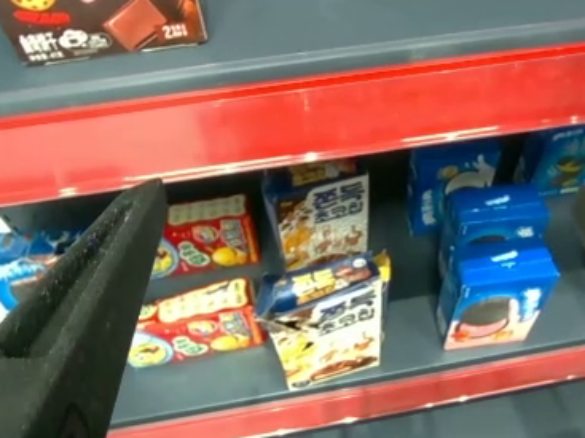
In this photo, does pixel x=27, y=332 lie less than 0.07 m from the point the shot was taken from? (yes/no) No.
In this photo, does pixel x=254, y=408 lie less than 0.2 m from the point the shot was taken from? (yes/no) No.
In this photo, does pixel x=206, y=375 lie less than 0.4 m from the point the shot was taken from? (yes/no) No.
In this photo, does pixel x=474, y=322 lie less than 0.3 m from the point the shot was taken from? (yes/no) No.
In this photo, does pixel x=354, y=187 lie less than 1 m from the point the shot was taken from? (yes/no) Yes.
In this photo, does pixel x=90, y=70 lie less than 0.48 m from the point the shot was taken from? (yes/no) Yes.
